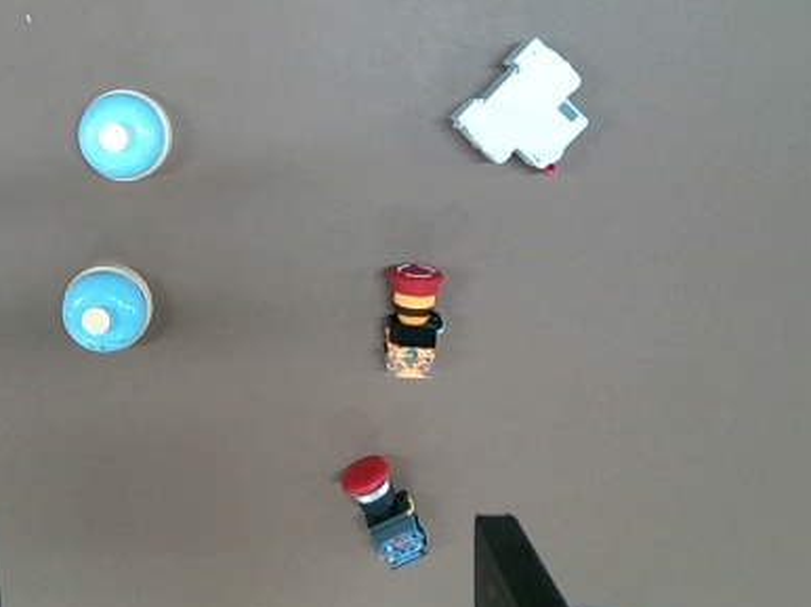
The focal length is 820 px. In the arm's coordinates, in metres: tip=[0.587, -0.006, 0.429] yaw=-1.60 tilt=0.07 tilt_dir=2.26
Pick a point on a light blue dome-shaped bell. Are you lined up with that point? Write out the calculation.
Light blue dome-shaped bell: pixel (127, 127)
Spot straight below the gripper: (300, 220)
Error right in the image ≈ -0.113 m
Error up in the image ≈ 0.070 m
Image right, in the arm's axes = (cos(yaw), sin(yaw)) = (cos(-1.60), sin(-1.60)) = (-0.029, -1.000)
Image up, in the arm's axes = (-sin(yaw), cos(yaw)) = (1.000, -0.029)
Move = error right × image right + error up × image up = -0.113 × (-0.029, -1.000) + 0.070 × (1.000, -0.029) = (0.073, 0.111) m
Goal = tip + move = (0.587, -0.006) + (0.073, 0.111) = (0.660, 0.105) m
Distance to move = √(0.073² + 0.111²) = 0.133 m
Lined up (within 0.02 m)? 0.133 ≥ 0.02, so no
